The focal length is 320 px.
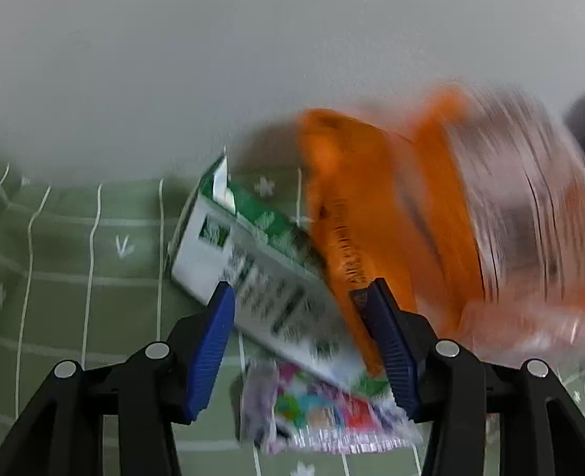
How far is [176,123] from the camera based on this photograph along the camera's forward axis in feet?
0.492

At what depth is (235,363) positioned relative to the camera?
15.3cm

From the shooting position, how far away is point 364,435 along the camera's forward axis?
14.6 cm

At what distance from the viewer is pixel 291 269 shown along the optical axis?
12.3 cm

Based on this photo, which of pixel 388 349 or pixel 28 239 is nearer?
pixel 388 349

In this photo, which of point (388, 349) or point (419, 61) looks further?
point (419, 61)

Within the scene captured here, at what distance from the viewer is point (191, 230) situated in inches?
5.06

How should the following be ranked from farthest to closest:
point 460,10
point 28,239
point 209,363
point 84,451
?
point 28,239, point 460,10, point 209,363, point 84,451

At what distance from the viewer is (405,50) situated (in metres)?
0.137

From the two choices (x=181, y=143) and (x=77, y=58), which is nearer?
(x=77, y=58)

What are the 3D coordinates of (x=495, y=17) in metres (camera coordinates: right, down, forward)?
(0.113, -0.119, 0.120)

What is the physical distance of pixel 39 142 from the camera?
0.129 meters

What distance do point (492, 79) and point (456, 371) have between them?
184mm

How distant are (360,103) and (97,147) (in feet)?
0.482

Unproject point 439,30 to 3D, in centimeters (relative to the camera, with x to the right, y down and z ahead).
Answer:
(7.6, -10.5, 12.8)

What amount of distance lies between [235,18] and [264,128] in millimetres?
66

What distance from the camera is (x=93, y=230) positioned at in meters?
0.163

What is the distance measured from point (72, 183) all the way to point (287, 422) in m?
0.182

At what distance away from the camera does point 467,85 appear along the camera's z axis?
16.1 centimetres

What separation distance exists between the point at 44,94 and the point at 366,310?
0.566 feet

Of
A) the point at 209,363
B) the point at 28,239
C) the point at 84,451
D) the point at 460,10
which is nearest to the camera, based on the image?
the point at 84,451

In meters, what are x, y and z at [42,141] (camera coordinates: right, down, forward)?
(-0.136, -0.049, 0.129)

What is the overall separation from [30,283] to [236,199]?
0.134 m
